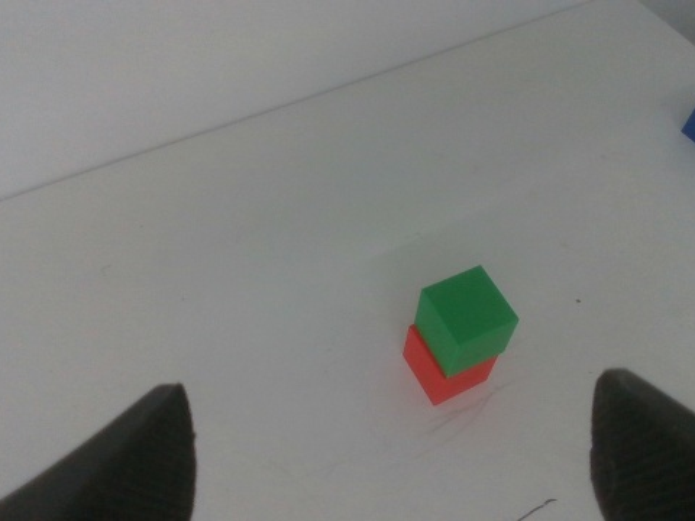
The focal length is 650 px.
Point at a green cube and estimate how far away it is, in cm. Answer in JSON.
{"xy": [465, 317], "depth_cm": 43.7}
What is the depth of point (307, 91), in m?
0.699
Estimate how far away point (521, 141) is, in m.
0.688
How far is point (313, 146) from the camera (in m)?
0.678
